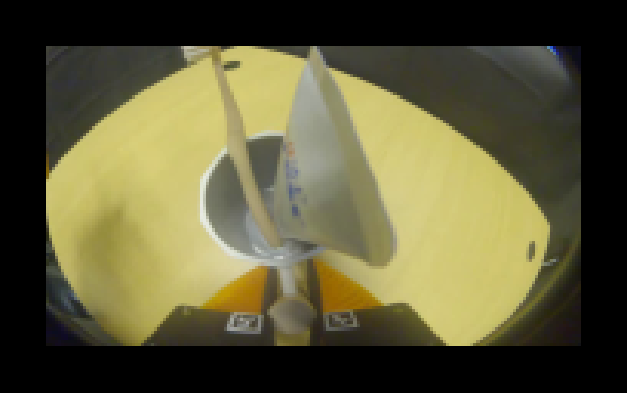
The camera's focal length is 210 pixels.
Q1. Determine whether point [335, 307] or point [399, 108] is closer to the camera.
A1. point [335, 307]

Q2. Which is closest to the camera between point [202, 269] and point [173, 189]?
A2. point [202, 269]

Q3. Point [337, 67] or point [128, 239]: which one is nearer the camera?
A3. point [128, 239]

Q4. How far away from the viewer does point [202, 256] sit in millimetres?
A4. 201 mm

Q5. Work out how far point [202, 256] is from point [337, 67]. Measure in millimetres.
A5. 560 mm

